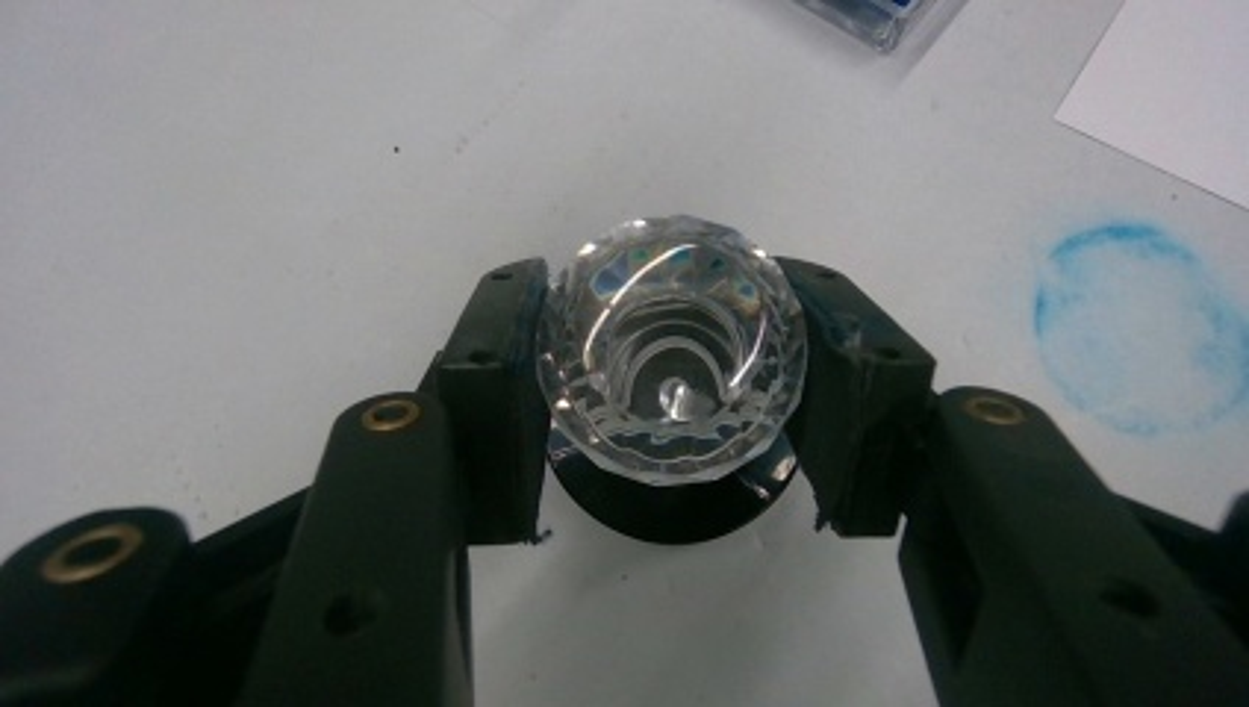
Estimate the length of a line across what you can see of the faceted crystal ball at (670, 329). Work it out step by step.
Real size ≈ 4.2 cm
Opposite edges: (660, 218), (684, 482)
Size in pixels = √((684 - 660)² + (482 - 218)²) = 265 px
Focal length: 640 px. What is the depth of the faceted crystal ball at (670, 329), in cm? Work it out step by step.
Depth = focal length × real size / size in pixels = 640 × 4.2 / 265 = 10.1 cm
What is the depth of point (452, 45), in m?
0.176
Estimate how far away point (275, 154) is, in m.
0.171
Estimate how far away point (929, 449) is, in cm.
7.8
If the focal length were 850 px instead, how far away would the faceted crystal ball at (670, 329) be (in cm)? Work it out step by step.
Depth = focal length × real size / size in pixels = 850 × 4.2 / 265 = 13.5 cm
